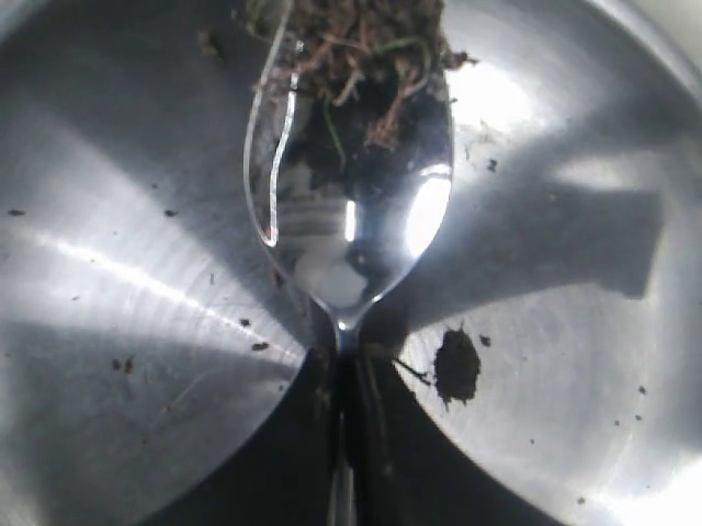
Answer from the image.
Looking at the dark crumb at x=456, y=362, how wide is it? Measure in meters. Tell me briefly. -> It measures about 0.011 m.
